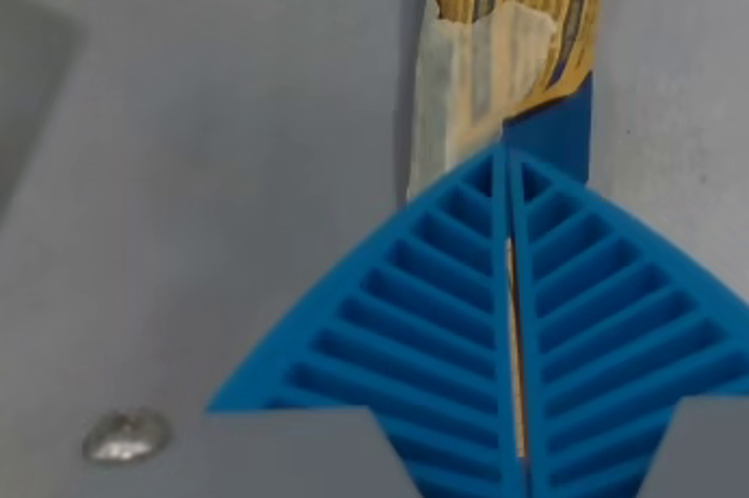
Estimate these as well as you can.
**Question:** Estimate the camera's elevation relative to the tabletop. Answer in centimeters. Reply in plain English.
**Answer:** The camera is 24.2cm above the tabletop.

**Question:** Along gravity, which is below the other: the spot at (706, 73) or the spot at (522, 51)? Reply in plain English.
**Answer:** The one that's lower is the spot at (706, 73).

